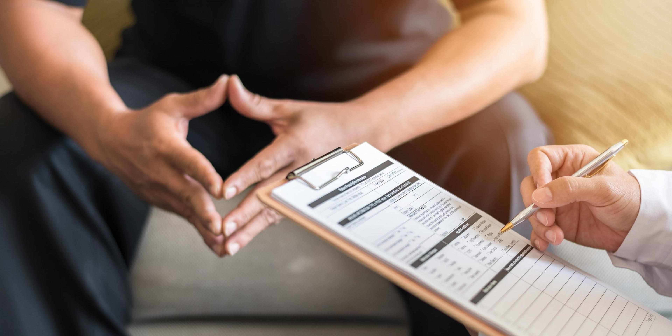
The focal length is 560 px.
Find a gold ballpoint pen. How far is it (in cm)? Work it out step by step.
Position in the image: (580, 172)
Edges: (499, 232), (627, 140)
Span in the image = sqrt((627 - 499)^2 + (232 - 140)^2) = 158 px
Actual span: about 15.1 cm
Depth = focal length * actual span / span in the image = 560 * 15.1 / 158 = 53.5 cm
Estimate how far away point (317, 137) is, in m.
0.647
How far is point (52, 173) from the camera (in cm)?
69.3
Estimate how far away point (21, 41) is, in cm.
75.8
